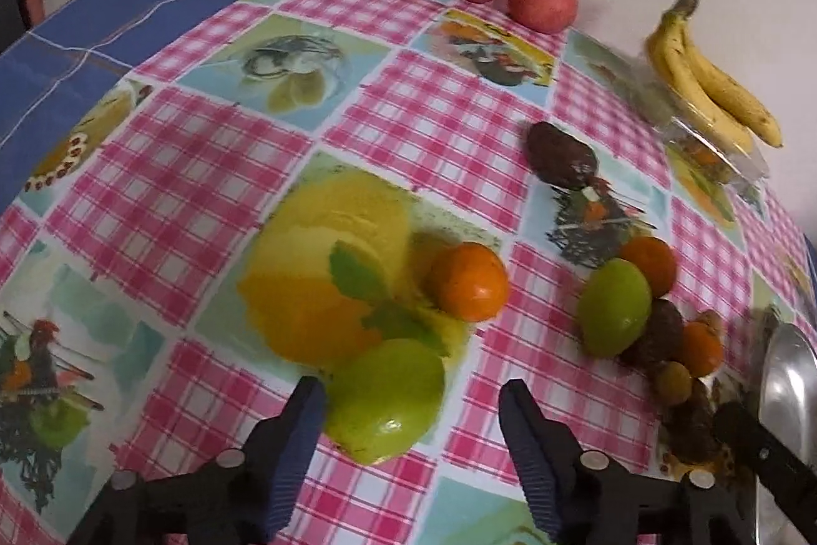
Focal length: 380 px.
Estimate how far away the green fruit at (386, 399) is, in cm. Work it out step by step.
True size ≈ 3.6 cm
Edges: (350, 362), (421, 435)
Size in pixels = sqrt((421 - 350)^2 + (435 - 362)^2) = 102 px
Depth = focal length * true size / size in pixels = 380 * 3.6 / 102 = 13.4 cm
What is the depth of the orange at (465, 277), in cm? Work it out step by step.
True size ≈ 3.3 cm
Edges: (456, 245), (479, 321)
Size in pixels = sqrt((479 - 456)^2 + (321 - 245)^2) = 79 px
Depth = focal length * true size / size in pixels = 380 * 3.3 / 79 = 15.9 cm
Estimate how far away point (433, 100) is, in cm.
23.6
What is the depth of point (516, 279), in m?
0.194
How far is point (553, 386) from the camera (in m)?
0.175
